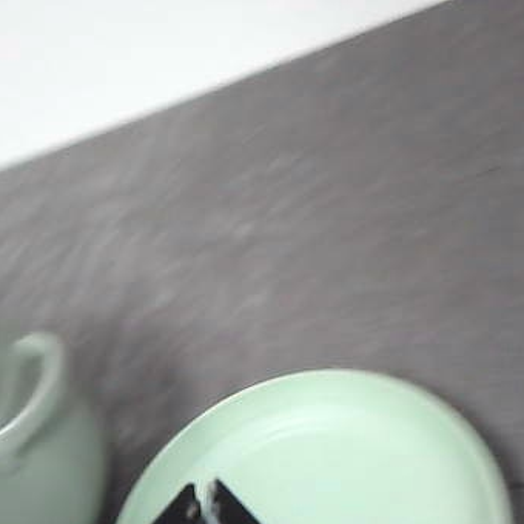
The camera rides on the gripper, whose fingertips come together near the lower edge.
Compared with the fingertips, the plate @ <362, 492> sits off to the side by 3.2 inches to the right.
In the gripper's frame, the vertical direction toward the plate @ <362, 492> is down.
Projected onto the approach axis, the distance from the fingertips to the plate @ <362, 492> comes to 7.6 inches.
